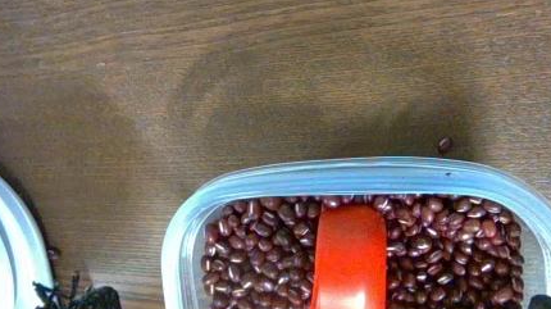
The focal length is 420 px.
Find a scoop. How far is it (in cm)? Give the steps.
Pixel: (350, 267)
Opposite edges: (311, 295), (386, 306)
Apparent span = sqrt((386 - 311)^2 + (306 - 295)^2) = 76 px
Real span: about 2.9 cm
Distance = focal length * real span / apparent span = 420 * 2.9 / 76 = 16.0 cm
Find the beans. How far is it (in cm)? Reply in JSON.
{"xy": [459, 290], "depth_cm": 18.0}
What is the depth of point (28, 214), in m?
0.274
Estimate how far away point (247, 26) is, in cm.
22.9
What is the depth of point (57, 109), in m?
0.269
